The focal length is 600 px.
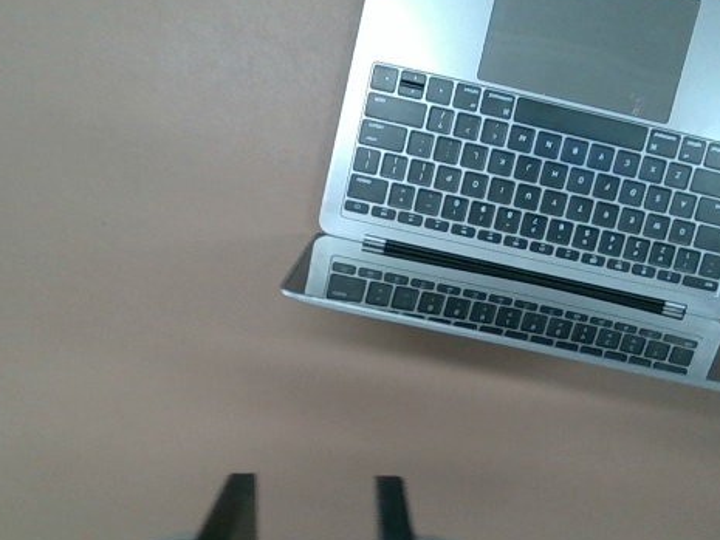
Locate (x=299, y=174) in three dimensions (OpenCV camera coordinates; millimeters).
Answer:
(-42, -66, 417)

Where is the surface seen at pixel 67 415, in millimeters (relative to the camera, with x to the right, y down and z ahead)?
(-214, 107, 432)

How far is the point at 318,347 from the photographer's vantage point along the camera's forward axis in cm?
43.1

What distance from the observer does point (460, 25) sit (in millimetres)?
402

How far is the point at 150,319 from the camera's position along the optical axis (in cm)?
42.5

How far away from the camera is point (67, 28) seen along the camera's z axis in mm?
402

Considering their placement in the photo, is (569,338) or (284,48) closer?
(569,338)

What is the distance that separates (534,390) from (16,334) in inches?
14.87

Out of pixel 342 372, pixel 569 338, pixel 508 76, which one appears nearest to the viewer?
pixel 569 338

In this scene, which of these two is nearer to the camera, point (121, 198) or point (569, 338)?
point (569, 338)

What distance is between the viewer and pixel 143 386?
1.413ft

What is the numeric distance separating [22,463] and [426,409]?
0.302 m

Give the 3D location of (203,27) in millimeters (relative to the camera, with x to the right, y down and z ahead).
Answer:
(-105, -164, 405)

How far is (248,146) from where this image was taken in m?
0.414

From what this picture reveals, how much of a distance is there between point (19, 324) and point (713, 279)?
496 mm

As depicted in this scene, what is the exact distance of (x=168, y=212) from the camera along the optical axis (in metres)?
0.418

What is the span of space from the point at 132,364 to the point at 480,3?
0.347 metres

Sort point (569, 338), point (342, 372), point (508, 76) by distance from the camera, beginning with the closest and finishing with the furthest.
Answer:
1. point (569, 338)
2. point (508, 76)
3. point (342, 372)

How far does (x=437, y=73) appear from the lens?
1.329ft

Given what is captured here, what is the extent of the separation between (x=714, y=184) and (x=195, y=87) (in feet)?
1.196

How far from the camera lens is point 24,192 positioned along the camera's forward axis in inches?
16.27

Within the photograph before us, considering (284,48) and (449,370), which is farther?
(449,370)

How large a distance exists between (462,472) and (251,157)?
0.276m
